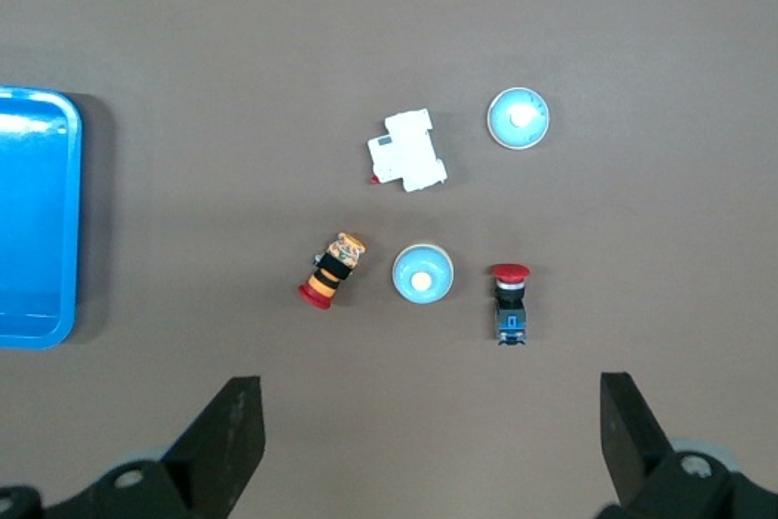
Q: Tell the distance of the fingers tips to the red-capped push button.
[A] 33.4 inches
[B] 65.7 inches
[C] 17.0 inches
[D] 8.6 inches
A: [C]
